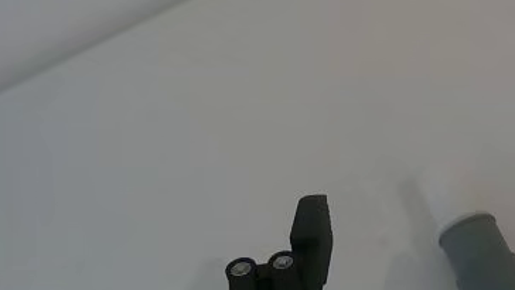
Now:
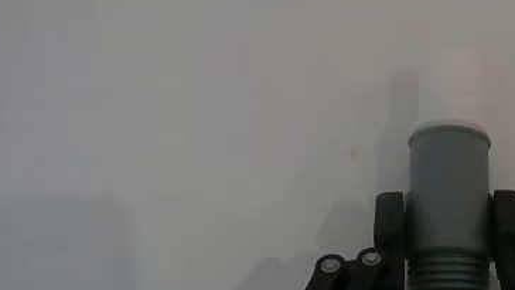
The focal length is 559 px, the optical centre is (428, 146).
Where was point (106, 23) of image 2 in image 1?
[182, 159]
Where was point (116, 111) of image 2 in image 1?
[195, 227]
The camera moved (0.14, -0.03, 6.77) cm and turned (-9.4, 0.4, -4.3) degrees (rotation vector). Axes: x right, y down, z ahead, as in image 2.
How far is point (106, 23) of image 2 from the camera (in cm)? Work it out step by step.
Match in image 1: (182, 159)
Lens distortion: small
With the camera's turn undone = (182, 159) rotated by (9.4, -0.4, 4.3) degrees = (177, 48)
Shift in x = 177 - 106 = 71 px
Pixels from centre = 177 - 428 = -251 px
Depth = (focal length × move right - pixels from centre × move ahead) / shift = (559 × 0.14 - (-251) × 6.77) / 71 = (78.26 - (-1699.27)) / 71 = 1777.53 / 71 = 25.0 cm
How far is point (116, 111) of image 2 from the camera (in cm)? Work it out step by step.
Match in image 1: (195, 227)
Lens distortion: small
With the camera's turn undone = (195, 227) rotated by (9.4, -0.4, 4.3) degrees = (190, 117)
Shift in x = 190 - 116 = 74 px
Pixels from centre = 190 - 428 = -238 px
Depth = (focal length × move right - pixels from centre × move ahead) / shift = (559 × 0.14 - (-238) × 6.77) / 74 = (78.26 - (-1611.26)) / 74 = 1689.52 / 74 = 22.8 cm
